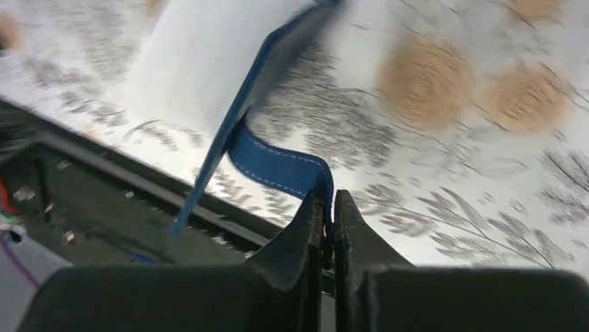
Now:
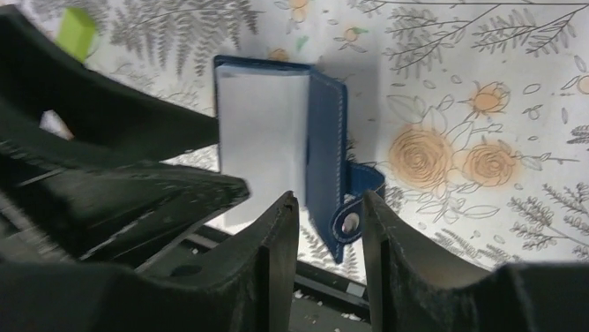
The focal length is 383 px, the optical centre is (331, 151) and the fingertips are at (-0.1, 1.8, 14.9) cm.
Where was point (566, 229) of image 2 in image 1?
out of view
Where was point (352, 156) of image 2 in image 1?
[332, 81]
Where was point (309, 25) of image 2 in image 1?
out of view
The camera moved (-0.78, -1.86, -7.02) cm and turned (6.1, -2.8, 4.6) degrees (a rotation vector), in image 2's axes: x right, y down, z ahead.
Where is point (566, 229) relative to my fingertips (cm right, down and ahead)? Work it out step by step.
Match in image 1: out of view, so can't triangulate
Estimated depth ≈ 21.6 cm
Right of the camera = (x - centre x) · depth / focal length = (566 - 331) · 21.6 / 383 = 13.3 cm
Down from the camera = (y - centre y) · depth / focal length = (229 - 151) · 21.6 / 383 = 4.4 cm
Offset = (right, down, depth) - fingertips = (13.3, 4.4, 21.6) - (-0.1, 1.8, 14.9) = (13.4, 2.6, 6.7) cm
If I closed now, would that point be between the fingertips? no
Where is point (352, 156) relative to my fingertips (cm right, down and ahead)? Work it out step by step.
Match in image 1: (332, 81)
Lens distortion: small
With the camera's turn undone = (332, 81) rotated by (-6.1, 2.8, -4.6) degrees = (347, 122)
Shift in y = 122 - 156 = -34 px
Pixels from centre = 122 - 151 = -29 px
Depth = (focal length · move down - pixels from centre · move ahead) / shift = (383 · (-1.86) - (-29) · (-7.02)) / (-34) = (-712.38 - 203.58) / (-34) = -915.96 / (-34) = 26.9 cm
Right of the camera = (x - centre x) · depth / focal length = (352 - 331) · 26.9 / 383 = 1.5 cm
Down from the camera = (y - centre y) · depth / focal length = (156 - 151) · 26.9 / 383 = 0.4 cm
Offset = (right, down, depth) - fingertips = (1.5, 0.4, 26.9) - (-0.1, 1.8, 14.9) = (1.6, -1.4, 12.0) cm
If I closed now, would that point be between the fingertips? no
